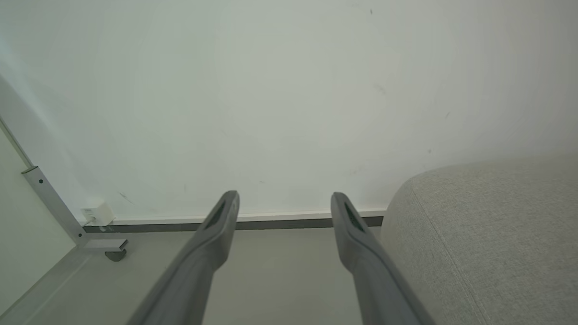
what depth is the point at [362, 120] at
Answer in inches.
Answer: 24.2 inches.
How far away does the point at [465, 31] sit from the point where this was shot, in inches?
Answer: Close to 19.7 inches.
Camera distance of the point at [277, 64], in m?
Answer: Its depth is about 0.583 meters.
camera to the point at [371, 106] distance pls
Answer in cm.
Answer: The camera is 59.6 centimeters from the point at [371, 106].
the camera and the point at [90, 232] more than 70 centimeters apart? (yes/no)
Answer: yes
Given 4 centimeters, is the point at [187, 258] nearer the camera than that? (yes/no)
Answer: no
